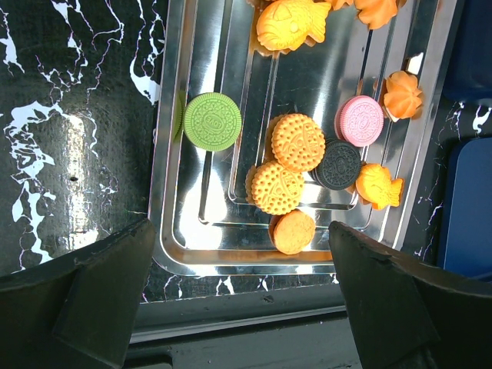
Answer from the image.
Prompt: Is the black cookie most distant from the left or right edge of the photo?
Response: Left

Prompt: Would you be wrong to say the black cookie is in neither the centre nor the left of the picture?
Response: No

